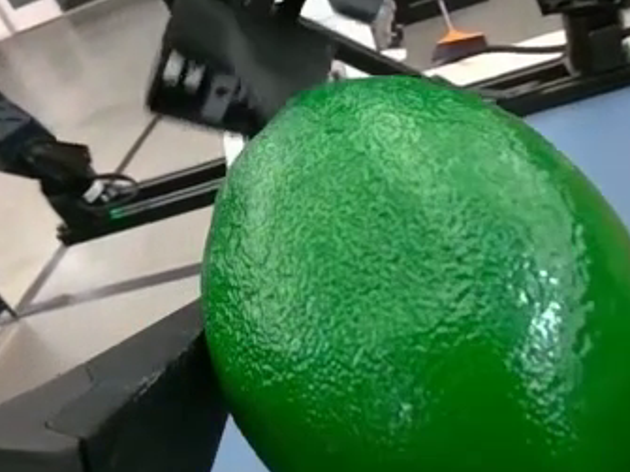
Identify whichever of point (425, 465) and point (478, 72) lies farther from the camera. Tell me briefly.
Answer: From the camera's viewpoint, the farther of point (425, 465) and point (478, 72) is point (478, 72).
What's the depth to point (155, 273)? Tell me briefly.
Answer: The distance from the camera to point (155, 273) is 228.8cm.
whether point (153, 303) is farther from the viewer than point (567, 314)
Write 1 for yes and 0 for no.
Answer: 1
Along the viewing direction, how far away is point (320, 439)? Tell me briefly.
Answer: Looking through the camera, point (320, 439) is about 6.9cm away.
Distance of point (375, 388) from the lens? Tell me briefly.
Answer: The camera is separated from point (375, 388) by 6.6cm.
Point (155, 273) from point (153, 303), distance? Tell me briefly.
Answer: Measured in 3D, the distance from point (155, 273) to point (153, 303) is 17.8cm.
